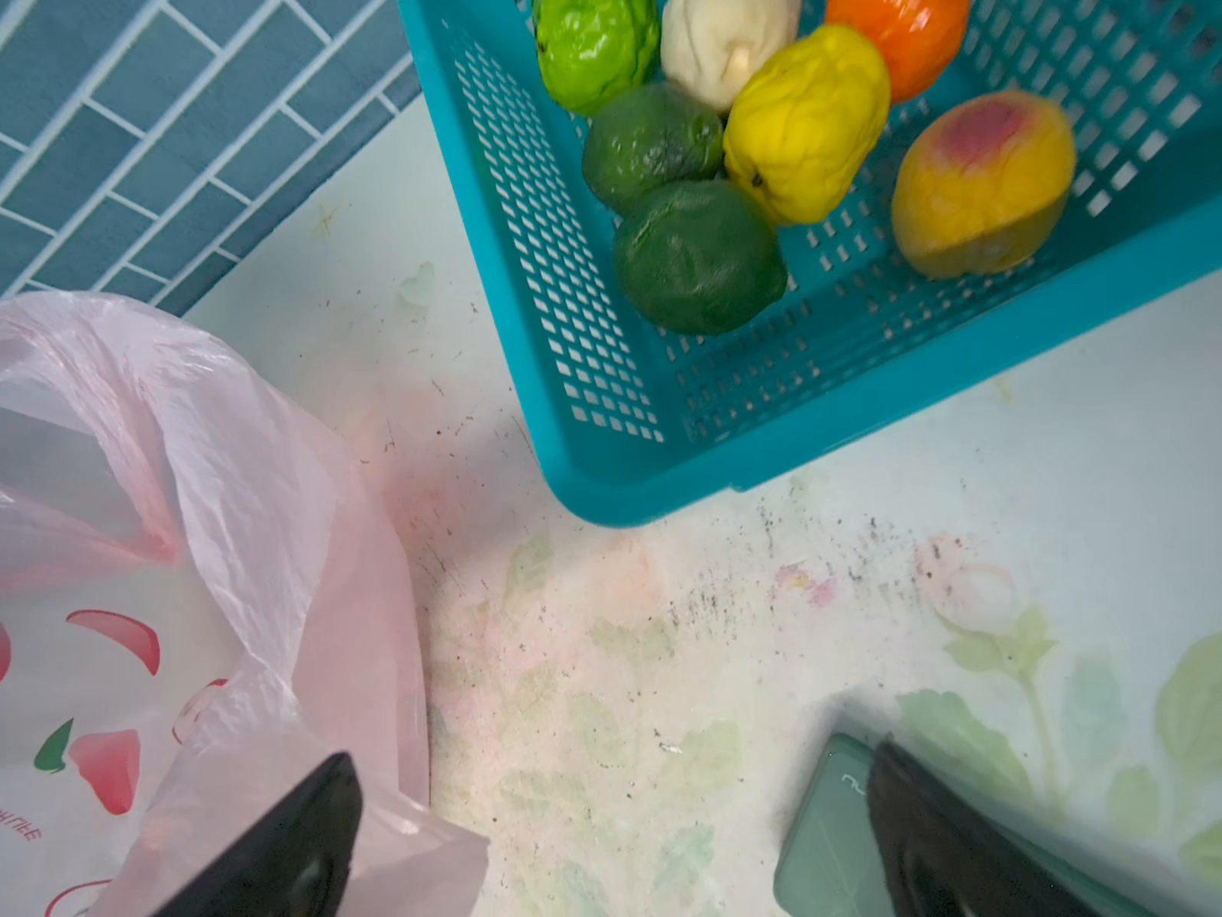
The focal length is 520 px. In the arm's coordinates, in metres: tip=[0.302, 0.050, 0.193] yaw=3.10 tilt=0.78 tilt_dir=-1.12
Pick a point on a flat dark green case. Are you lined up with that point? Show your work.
Flat dark green case: pixel (827, 840)
Going straight down, the gripper lands at: (752, 656)
Gap right in the image ~ 0.031 m
Gap up in the image ~ -0.065 m
Image right, in the arm's axes = (cos(yaw), sin(yaw)) = (cos(3.10), sin(3.10)) = (-0.999, 0.042)
Image up, in the arm's axes = (-sin(yaw), cos(yaw)) = (-0.042, -0.999)
Move = gap right * image right + gap up * image up = 0.031 * (-0.999, 0.042) + (-0.065) * (-0.042, -0.999) = (-0.028, 0.066) m
Goal = tip + move = (0.302, 0.050) + (-0.028, 0.066) = (0.274, 0.116) m
Distance to move = sqrt((-0.028)**2 + 0.066**2) = 0.072 m
Lined up (within 0.02 m)? 0.072 >= 0.02, so no
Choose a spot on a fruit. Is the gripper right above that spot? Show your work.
Fruit: pixel (771, 143)
Going straight down, the gripper lands at: (752, 656)
Gap right in the image ~ 0.031 m
Gap up in the image ~ 0.208 m
Image right, in the arm's axes = (cos(yaw), sin(yaw)) = (cos(3.10), sin(3.10)) = (-0.999, 0.042)
Image up, in the arm's axes = (-sin(yaw), cos(yaw)) = (-0.042, -0.999)
Move = gap right * image right + gap up * image up = 0.031 * (-0.999, 0.042) + 0.208 * (-0.042, -0.999) = (-0.040, -0.206) m
Goal = tip + move = (0.302, 0.050) + (-0.040, -0.206) = (0.262, -0.156) m
Distance to move = sqrt((-0.040)**2 + (-0.206)**2) = 0.210 m
Lined up (within 0.02 m)? 0.210 >= 0.02, so no
